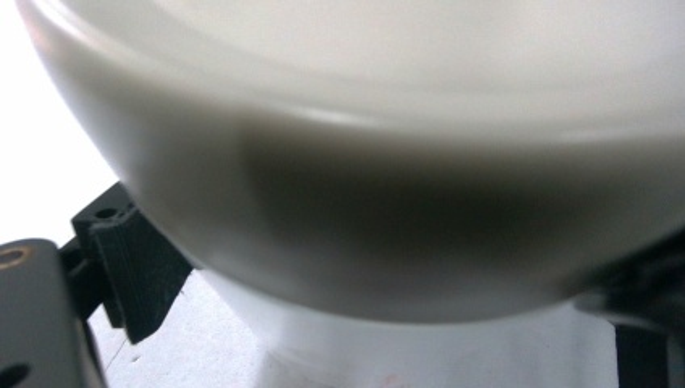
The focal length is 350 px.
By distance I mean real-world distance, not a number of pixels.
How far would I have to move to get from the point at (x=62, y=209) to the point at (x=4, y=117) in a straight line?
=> around 8 cm
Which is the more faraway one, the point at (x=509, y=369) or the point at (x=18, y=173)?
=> the point at (x=18, y=173)
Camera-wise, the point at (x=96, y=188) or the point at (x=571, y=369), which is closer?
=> the point at (x=571, y=369)
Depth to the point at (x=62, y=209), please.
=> around 18 cm
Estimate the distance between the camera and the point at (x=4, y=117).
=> around 21 cm
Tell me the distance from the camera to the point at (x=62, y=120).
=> around 21 cm
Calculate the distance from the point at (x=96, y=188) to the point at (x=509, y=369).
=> around 22 cm
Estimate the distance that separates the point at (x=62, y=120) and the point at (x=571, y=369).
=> around 30 cm
